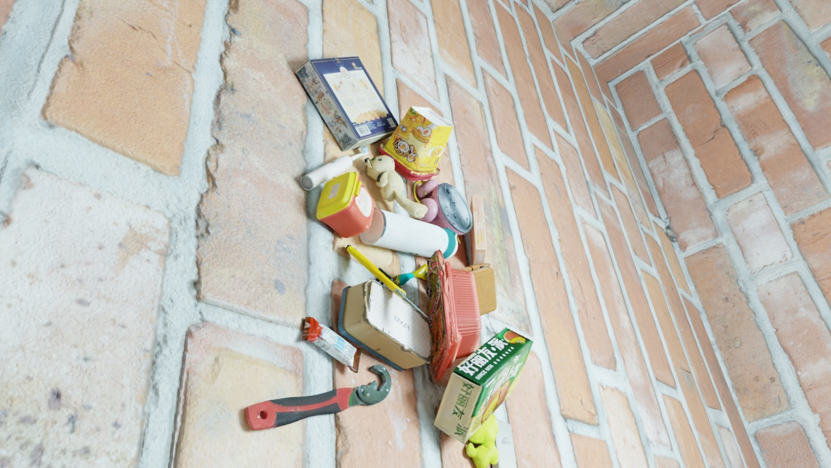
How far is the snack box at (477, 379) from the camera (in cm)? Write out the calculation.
Edge pixels: (524, 335), (439, 429)
Real size ≈ 22.2 cm
Apparent size = √((524 - 439)² + (429 - 335)²) = 127 px
Focal length ≈ 600 px
Distance = focal length × real size / apparent size = 600 × 22.2 / 127 = 104.9 cm
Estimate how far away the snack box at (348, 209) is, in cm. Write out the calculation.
Edge pixels: (345, 172), (345, 238)
Real size ≈ 11.1 cm
Apparent size = 238 - 172 = 66 px
Distance = focal length × real size / apparent size = 600 × 11.1 / 66 = 100.9 cm
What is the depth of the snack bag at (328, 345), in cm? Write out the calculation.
Edge pixels: (302, 325), (359, 361)
Real size ≈ 9.8 cm
Apparent size = √((359 - 302)² + (361 - 325)²) = 67 px
Distance = focal length × real size / apparent size = 600 × 9.8 / 67 = 87.8 cm
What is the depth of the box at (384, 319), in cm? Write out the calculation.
Edge pixels: (341, 297), (430, 352)
Real size ≈ 16.4 cm
Apparent size = √((430 - 341)² + (352 - 297)²) = 105 px
Distance = focal length × real size / apparent size = 600 × 16.4 / 105 = 93.7 cm
